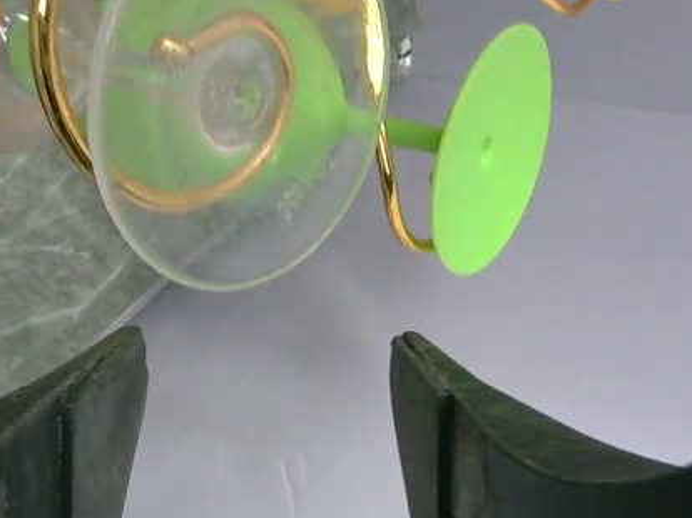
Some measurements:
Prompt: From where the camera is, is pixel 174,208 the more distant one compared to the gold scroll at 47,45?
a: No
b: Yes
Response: b

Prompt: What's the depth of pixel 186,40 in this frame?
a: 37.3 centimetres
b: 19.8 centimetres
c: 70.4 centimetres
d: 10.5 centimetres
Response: d

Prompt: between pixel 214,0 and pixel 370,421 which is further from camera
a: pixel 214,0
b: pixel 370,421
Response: b

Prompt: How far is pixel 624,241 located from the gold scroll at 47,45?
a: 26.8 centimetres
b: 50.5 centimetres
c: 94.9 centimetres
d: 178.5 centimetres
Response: b

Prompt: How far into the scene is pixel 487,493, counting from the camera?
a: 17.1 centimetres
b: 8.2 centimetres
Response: b

